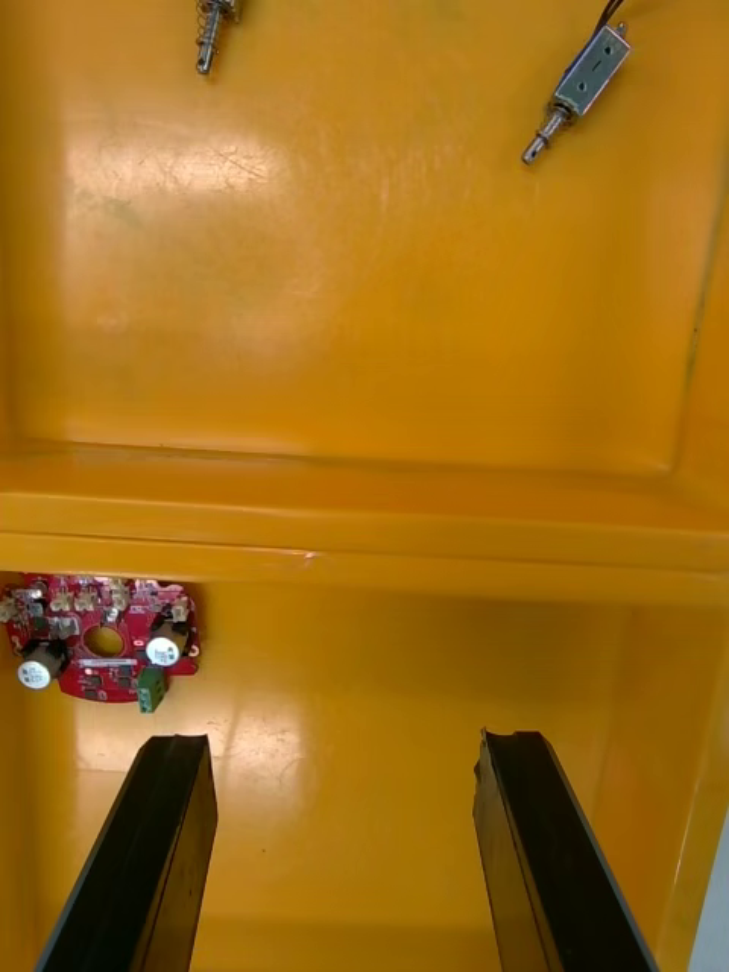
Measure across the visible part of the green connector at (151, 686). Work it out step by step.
Real size ≈ 2.1 cm
Opposite edges: (151, 667), (151, 713)
Size in the image = 713 − 667 = 46 px
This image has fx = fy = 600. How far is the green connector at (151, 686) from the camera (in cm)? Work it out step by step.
Depth = focal length × real size / size in the image = 600 × 2.1 / 46 = 27.4 cm
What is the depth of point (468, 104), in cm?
23.8
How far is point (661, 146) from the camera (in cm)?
24.1
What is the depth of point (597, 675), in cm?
29.5
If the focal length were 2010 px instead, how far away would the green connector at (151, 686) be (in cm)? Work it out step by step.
Depth = focal length × real size / size in the image = 2010 × 2.1 / 46 = 91.8 cm
